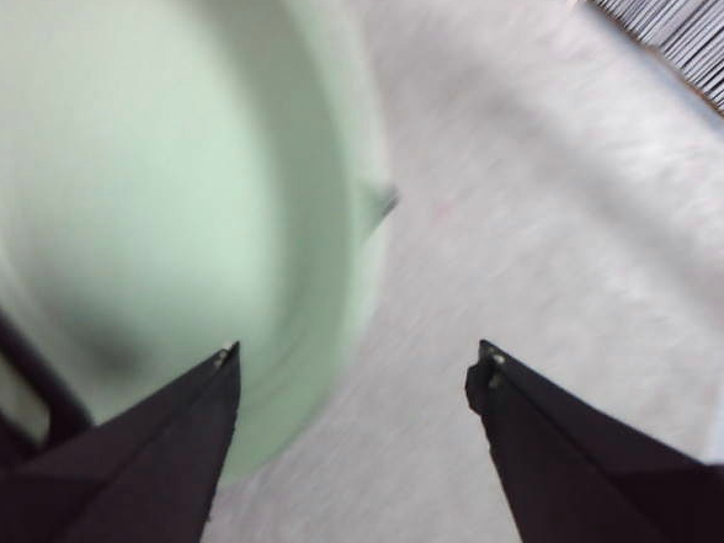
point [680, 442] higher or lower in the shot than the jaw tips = lower
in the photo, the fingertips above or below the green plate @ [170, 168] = below
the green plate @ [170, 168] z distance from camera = 19.6 centimetres
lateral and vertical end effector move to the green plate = 6.6 centimetres left, 2.9 centimetres up
